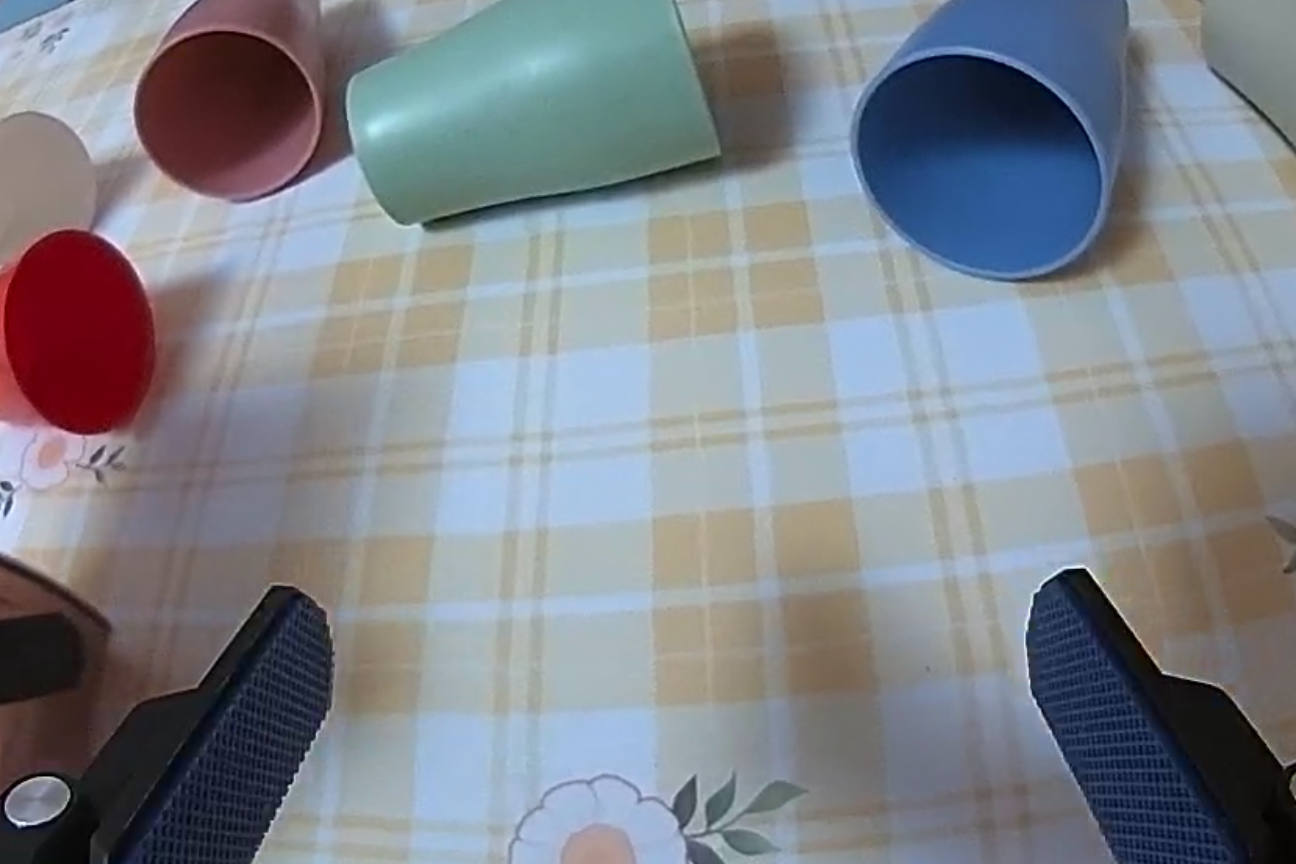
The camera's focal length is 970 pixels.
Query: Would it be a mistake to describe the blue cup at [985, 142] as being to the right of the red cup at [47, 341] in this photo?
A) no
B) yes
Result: A
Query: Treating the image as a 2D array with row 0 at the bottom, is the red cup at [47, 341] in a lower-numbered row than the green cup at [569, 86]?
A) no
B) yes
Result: B
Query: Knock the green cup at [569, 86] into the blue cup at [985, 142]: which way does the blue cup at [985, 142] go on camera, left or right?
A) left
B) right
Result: B
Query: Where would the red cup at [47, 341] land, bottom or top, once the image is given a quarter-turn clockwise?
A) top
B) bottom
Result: A
